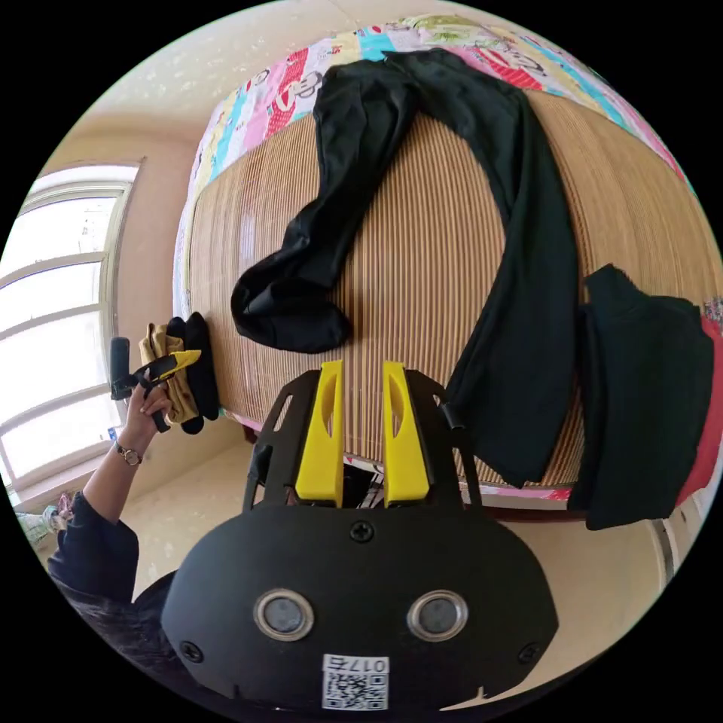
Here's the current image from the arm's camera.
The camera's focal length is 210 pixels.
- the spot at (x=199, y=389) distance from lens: 44.2 centimeters
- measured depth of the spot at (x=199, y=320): 43.4 centimeters
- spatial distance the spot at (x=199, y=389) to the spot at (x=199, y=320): 17.4 centimeters
